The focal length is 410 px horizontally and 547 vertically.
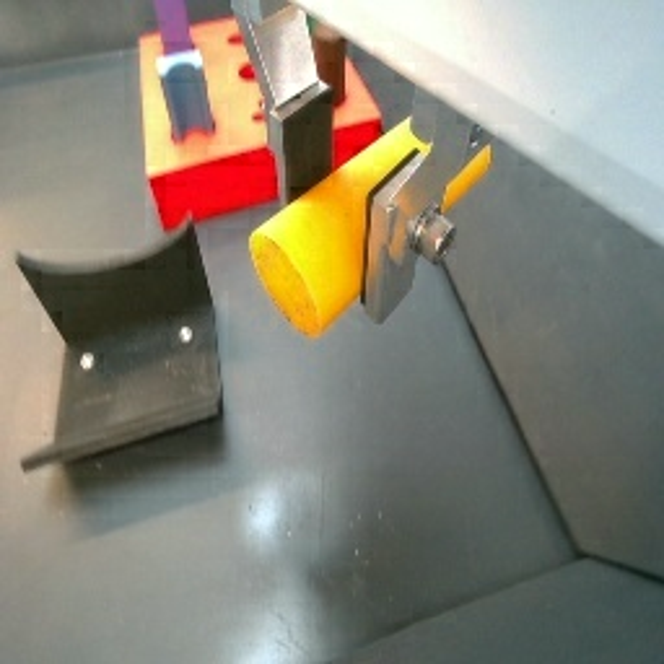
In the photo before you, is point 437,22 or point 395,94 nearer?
point 437,22

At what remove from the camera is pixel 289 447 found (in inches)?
11.35

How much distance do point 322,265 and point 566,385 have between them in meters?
0.221

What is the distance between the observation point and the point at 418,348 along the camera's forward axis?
32.8 cm

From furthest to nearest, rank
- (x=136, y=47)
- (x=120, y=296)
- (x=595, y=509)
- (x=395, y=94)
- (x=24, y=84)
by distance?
(x=136, y=47)
(x=24, y=84)
(x=395, y=94)
(x=120, y=296)
(x=595, y=509)

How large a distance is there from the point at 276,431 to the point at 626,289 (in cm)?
24.0

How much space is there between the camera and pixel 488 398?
306 mm

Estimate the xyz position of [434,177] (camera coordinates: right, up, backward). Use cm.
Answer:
(2.9, 3.0, -10.6)

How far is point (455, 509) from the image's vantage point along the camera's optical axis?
0.266 metres

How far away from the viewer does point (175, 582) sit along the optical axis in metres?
0.247

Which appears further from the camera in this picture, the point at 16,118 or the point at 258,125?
the point at 16,118

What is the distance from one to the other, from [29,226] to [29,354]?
5.21 inches

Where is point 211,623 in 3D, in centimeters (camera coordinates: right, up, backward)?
(-6.6, -12.9, -23.6)

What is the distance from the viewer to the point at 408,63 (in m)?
0.069

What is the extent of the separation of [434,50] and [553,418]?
0.843 ft

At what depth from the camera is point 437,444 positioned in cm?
28.8

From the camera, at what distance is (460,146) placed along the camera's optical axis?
97 millimetres

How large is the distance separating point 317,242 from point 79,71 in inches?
24.07

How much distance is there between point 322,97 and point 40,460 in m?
0.241

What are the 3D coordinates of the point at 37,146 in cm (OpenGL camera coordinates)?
(-33.9, 16.4, -47.4)

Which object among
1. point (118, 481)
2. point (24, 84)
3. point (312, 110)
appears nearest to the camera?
point (312, 110)

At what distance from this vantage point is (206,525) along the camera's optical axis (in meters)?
0.263

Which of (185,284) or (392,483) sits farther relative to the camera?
(185,284)
